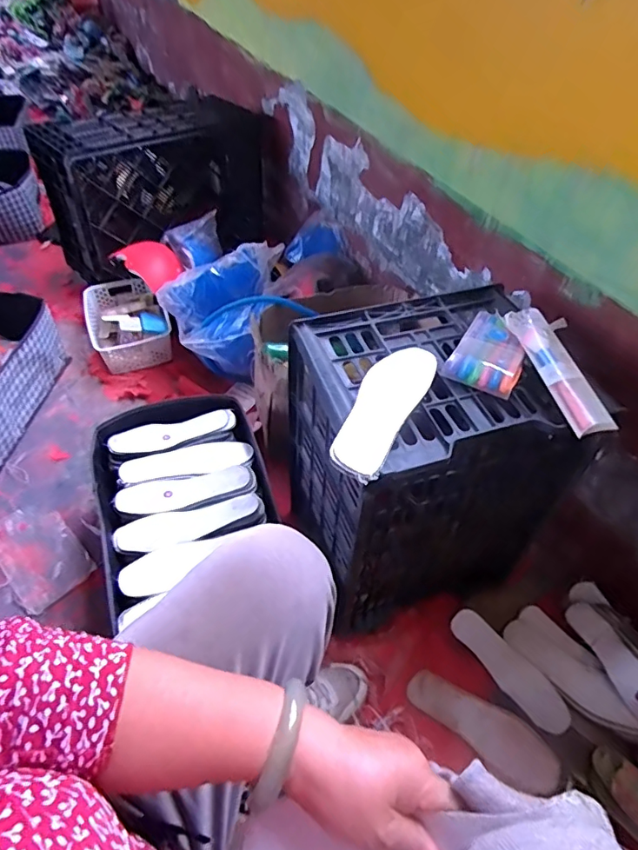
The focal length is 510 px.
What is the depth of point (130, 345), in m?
1.319
